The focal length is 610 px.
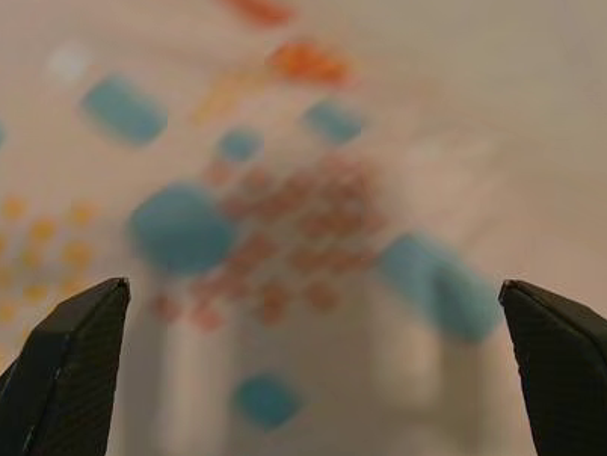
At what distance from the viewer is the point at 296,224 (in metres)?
0.162

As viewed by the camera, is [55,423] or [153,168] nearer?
[55,423]

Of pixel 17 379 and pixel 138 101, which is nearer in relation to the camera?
pixel 17 379

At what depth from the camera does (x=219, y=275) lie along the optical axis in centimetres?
15.9

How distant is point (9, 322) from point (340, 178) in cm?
9.6

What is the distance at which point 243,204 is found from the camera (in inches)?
6.36

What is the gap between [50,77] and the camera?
16.9 cm

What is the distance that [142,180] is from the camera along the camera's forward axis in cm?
16.0

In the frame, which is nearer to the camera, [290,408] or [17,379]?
[17,379]

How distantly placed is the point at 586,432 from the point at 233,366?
90 millimetres

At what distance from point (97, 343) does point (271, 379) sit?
70mm

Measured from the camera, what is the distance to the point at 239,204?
16.2cm

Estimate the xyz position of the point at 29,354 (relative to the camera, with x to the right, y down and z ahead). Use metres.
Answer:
(-0.038, 0.017, 0.081)

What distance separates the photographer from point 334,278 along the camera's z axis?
15.9 cm

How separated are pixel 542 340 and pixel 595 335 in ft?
0.045

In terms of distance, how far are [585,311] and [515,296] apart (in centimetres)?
1.7

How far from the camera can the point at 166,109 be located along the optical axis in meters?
0.166

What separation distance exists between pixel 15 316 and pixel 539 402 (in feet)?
0.419

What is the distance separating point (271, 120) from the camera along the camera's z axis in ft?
0.553

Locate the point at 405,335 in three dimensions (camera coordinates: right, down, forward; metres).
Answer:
(0.026, 0.027, 0.156)

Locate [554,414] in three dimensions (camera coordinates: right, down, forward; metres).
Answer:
(0.039, 0.029, 0.096)
